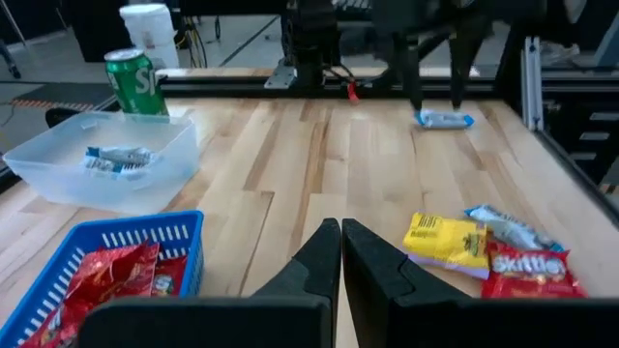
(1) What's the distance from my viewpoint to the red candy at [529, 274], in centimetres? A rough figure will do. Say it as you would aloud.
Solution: Twenty-six centimetres.
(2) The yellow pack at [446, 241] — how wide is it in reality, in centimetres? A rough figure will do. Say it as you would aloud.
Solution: Five centimetres.
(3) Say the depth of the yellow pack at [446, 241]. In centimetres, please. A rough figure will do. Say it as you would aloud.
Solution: Twenty-nine centimetres.
